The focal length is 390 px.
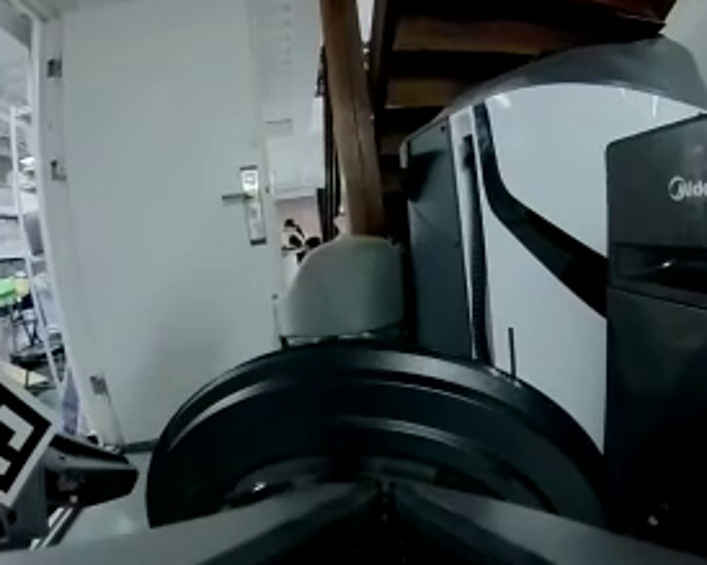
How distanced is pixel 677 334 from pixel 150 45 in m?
1.949

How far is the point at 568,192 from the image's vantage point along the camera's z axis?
0.539m

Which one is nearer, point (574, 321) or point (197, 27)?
point (574, 321)

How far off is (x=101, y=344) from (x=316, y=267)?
3.731 ft

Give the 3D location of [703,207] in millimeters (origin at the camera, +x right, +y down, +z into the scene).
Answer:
(235, -53, 203)

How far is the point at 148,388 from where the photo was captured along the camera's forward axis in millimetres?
1587

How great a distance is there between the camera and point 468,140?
2.308 feet

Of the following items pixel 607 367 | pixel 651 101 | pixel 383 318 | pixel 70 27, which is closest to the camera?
pixel 607 367

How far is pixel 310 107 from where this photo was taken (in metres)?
4.569

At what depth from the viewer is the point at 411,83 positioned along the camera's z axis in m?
1.547

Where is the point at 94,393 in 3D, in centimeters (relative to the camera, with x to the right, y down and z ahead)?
(-115.4, 47.8, 153.7)

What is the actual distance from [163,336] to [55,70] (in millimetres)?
1257

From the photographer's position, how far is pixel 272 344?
1.686 m

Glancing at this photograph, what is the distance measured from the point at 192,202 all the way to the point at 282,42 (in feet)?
7.516

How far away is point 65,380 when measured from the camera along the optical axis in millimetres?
1794

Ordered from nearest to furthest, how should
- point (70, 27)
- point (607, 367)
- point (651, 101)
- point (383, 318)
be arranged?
point (607, 367), point (651, 101), point (383, 318), point (70, 27)

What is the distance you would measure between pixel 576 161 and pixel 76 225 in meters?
1.767

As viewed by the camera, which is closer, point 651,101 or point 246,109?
point 651,101

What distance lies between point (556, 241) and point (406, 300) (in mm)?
588

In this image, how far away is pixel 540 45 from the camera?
1386mm

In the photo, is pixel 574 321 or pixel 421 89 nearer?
pixel 574 321

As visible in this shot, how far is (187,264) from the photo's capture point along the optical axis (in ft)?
5.169

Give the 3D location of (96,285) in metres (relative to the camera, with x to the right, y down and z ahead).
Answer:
(-1.081, 0.005, 1.502)
